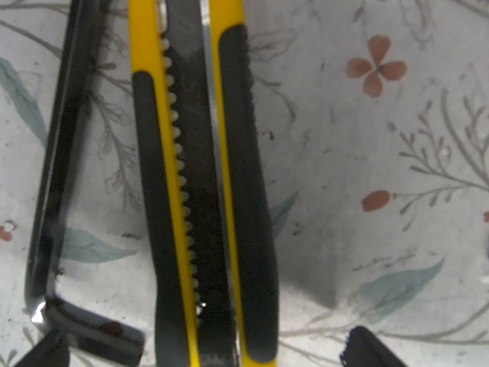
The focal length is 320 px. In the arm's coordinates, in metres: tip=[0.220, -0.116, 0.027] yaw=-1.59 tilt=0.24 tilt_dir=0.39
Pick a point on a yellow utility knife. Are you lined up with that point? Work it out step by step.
Yellow utility knife: at (194, 172)
Spot straight below the gripper: (204, 349)
Gap right in the picture ≈ -0.003 m
Gap up in the picture ≈ 0.049 m
Picture right, in the arm's axes = (cos(yaw), sin(yaw)) = (cos(-1.59), sin(-1.59)) = (-0.019, -1.000)
Picture up, in the arm's axes = (-sin(yaw), cos(yaw)) = (1.000, -0.019)
Move = gap right · picture right + gap up · picture up = -0.003 · (-0.019, -1.000) + 0.049 · (1.000, -0.019) = (0.049, 0.002) m
Target = tip + move = (0.220, -0.116) + (0.049, 0.002) = (0.269, -0.114) m
Distance to move = √(0.049² + 0.002²) = 0.049 m
Lined up (within 0.02 m)? 0.049 ≥ 0.02, so no
